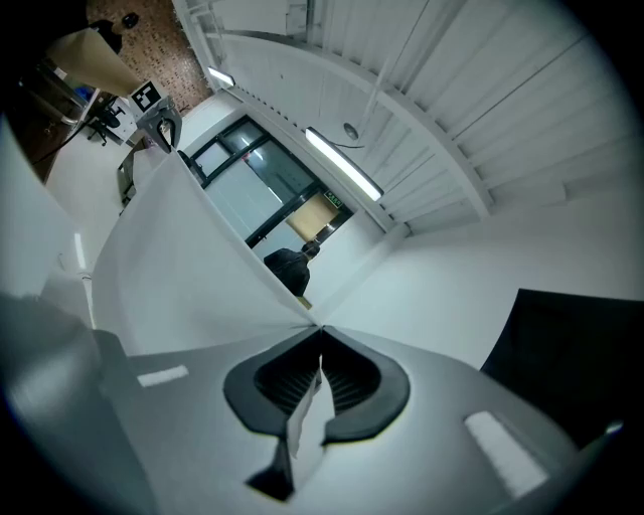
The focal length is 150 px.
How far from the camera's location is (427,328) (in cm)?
73.6

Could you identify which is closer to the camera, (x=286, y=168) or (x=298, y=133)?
(x=298, y=133)

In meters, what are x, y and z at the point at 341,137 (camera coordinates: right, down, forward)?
(0.262, -1.612, 1.825)

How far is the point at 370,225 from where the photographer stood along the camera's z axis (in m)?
2.463

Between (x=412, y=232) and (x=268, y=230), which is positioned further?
(x=268, y=230)

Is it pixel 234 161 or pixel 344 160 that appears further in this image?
pixel 234 161

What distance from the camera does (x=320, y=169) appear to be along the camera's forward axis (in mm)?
2487

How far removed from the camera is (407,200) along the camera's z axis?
1833mm

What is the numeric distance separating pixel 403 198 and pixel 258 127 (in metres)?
3.399

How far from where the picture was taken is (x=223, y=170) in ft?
8.491

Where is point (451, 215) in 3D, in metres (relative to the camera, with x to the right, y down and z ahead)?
(1.420, -0.403, 1.362)

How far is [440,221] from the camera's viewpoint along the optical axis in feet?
5.124

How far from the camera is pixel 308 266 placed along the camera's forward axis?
2342mm

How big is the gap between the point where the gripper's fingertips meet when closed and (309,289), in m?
2.264

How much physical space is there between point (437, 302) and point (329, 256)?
1.691 m

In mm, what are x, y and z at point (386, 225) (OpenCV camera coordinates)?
(1052, -434, 2369)

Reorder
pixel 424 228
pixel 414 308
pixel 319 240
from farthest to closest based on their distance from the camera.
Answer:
pixel 319 240 → pixel 424 228 → pixel 414 308

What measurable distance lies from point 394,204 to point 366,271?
107.9 centimetres

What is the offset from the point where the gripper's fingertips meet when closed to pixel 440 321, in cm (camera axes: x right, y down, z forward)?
(67.8, 34.4, 59.1)

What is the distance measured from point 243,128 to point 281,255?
3394 mm

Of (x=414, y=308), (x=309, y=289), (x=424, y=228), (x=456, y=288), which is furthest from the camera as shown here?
(x=309, y=289)

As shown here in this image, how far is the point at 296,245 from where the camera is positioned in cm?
266.2

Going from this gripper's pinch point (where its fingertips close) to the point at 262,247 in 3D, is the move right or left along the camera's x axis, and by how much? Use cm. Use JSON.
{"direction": "left", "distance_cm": 107.8}

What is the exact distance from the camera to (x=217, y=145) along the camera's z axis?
2576mm

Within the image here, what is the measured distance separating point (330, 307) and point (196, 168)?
382.2 cm

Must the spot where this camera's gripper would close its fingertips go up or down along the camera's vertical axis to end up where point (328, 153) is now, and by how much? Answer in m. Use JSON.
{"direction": "up", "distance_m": 1.183}

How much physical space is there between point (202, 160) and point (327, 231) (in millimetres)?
3211
